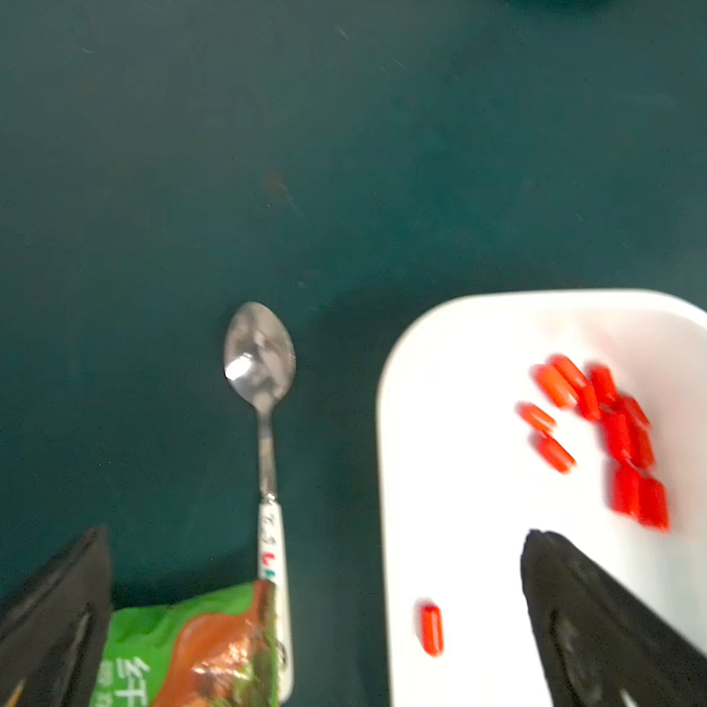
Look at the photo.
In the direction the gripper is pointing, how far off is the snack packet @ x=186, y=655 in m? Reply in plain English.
Moving straight along its axis, the tool tip reaches the level of the snack packet @ x=186, y=655 after 0.038 metres.

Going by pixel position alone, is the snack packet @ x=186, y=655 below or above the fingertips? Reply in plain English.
The snack packet @ x=186, y=655 appears below the fingertips in the shot.

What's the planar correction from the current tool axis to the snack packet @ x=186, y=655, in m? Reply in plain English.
To line the gripper up with the snack packet @ x=186, y=655 in its own frame, it should move 0.058 metres to the left and 0.111 metres down.

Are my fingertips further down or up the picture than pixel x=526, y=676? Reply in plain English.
In the picture, the fingertips appear further up.

